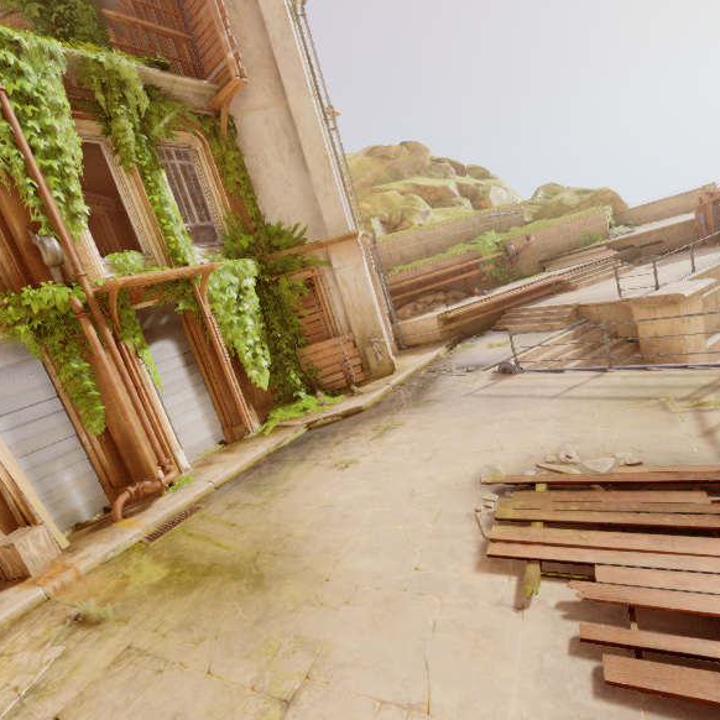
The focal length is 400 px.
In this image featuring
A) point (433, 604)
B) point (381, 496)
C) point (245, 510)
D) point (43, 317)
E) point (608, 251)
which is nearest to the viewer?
point (433, 604)

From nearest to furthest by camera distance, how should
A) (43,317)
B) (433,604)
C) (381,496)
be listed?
(433,604) → (381,496) → (43,317)

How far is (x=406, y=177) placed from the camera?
29364mm

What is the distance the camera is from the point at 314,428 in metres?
10.2

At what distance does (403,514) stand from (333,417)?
5031 mm

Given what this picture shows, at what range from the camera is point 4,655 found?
196 inches

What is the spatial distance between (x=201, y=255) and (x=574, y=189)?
79.6 ft

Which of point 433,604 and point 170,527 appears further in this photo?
point 170,527

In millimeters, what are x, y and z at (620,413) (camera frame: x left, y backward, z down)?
(-4234, -6384, 884)

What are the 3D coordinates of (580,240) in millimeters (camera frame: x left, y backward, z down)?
(-10651, -19245, -5727)

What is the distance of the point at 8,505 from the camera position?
699 cm

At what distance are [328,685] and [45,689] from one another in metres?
3.39

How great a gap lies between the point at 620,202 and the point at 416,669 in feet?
87.1

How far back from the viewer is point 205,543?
6.22m

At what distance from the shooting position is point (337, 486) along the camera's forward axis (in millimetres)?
6783

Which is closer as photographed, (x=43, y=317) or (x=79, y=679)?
(x=79, y=679)

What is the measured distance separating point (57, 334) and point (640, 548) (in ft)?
31.4

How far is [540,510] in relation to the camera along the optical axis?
179 inches

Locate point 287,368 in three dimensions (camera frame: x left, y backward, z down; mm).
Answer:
(2158, -11817, 257)

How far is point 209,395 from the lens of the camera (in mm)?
10365

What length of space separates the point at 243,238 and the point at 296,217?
1.73 meters

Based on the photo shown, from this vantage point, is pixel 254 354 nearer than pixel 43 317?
No

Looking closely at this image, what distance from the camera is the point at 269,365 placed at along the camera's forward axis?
1185 cm
